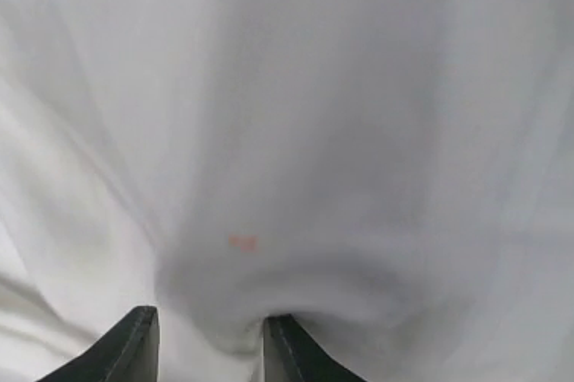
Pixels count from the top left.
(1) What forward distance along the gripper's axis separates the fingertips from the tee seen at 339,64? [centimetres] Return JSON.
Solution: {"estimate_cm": 2.6}
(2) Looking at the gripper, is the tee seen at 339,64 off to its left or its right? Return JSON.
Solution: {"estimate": "right"}
